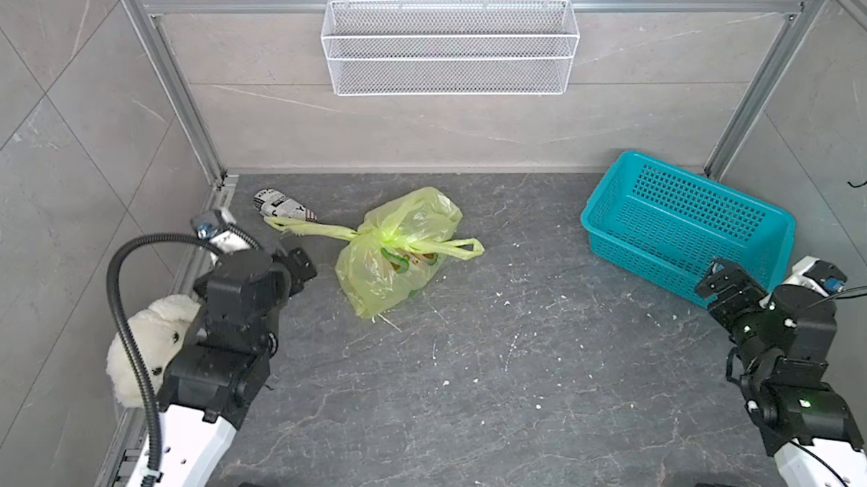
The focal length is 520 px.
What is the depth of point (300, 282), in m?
0.664
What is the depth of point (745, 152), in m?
1.184
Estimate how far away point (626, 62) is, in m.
1.048
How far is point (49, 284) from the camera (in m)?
0.756
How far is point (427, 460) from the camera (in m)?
0.833
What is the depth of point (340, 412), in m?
0.881
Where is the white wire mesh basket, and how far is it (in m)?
(511, 52), 0.901 m
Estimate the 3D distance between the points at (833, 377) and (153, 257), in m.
1.280
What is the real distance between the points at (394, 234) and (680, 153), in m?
0.739
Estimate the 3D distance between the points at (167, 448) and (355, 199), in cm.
77.5
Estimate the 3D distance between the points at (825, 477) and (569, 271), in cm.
59.8
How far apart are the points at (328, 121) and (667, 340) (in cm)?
82.0
